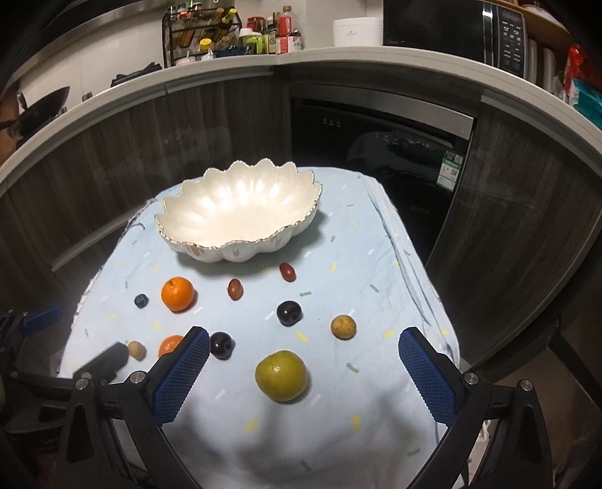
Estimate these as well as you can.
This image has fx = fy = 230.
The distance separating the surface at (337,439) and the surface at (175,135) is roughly 77 centimeters.
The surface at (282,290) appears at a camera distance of 30 centimeters.
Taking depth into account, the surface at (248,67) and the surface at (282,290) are 71 centimeters apart.
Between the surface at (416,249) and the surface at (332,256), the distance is 36 centimeters.
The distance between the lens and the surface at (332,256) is 34 centimeters.
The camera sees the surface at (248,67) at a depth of 53 centimeters.
